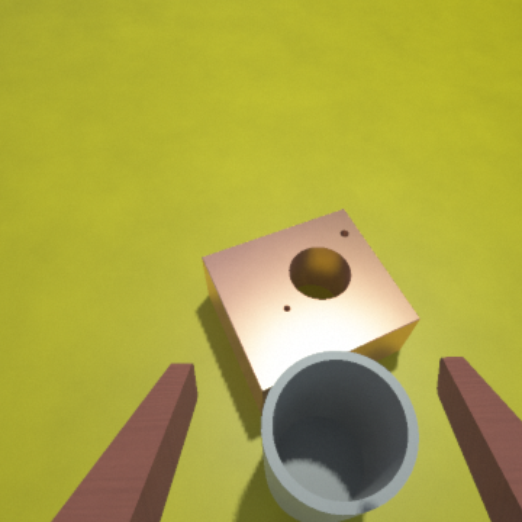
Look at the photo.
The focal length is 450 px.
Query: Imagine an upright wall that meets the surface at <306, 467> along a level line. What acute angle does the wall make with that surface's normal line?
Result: 0°
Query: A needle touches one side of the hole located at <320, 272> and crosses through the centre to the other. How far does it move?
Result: 3.6 centimeters
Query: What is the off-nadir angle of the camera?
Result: 34°
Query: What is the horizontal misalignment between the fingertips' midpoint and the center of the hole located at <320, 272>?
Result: 9.9 centimeters
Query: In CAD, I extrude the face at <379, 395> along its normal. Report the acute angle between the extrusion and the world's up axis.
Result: 89°
